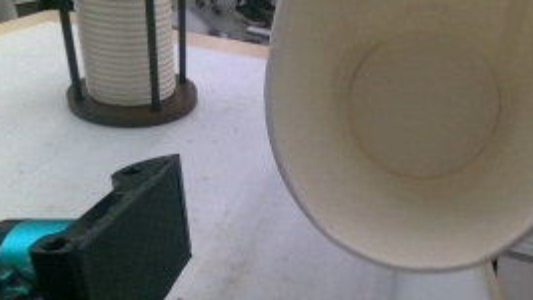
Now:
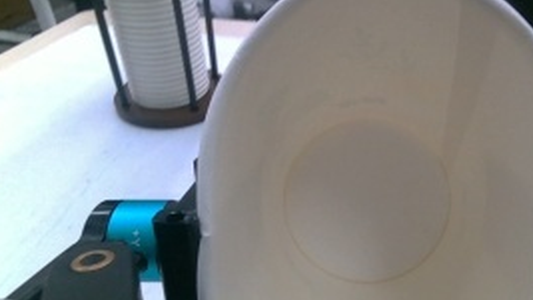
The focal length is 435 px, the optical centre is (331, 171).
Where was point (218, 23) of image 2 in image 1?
[192, 35]
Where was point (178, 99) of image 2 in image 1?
[139, 97]
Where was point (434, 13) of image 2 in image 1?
out of view
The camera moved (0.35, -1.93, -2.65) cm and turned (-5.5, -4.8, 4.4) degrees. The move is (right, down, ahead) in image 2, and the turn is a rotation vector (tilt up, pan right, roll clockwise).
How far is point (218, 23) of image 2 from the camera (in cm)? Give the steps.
Match in image 1: (192, 35)
Lens distortion: small
Without the rotation = (192, 35) rotated by (5.5, 4.8, -4.4) degrees = (216, 2)
Shift in y = 2 - 23 = -21 px
Pixels from centre = 2 - 171 = -169 px
Depth = (focal length * move down - pixels from centre * move ahead) / shift = (435 * (-1.93) - (-169) * (-2.65)) / (-21) = (-839.55 - 447.85) / (-21) = -1287.4 / (-21) = 61.3 cm
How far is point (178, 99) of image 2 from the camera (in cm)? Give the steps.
Match in image 1: (139, 97)
Lens distortion: small
Without the rotation = (139, 97) rotated by (5.5, 4.8, -4.4) degrees = (171, 70)
Shift in y = 70 - 99 = -29 px
Pixels from centre = 70 - 171 = -101 px
Depth = (focal length * move down - pixels from centre * move ahead) / shift = (435 * (-1.93) - (-101) * (-2.65)) / (-29) = (-839.55 - 267.65) / (-29) = -1107.2 / (-29) = 38.2 cm
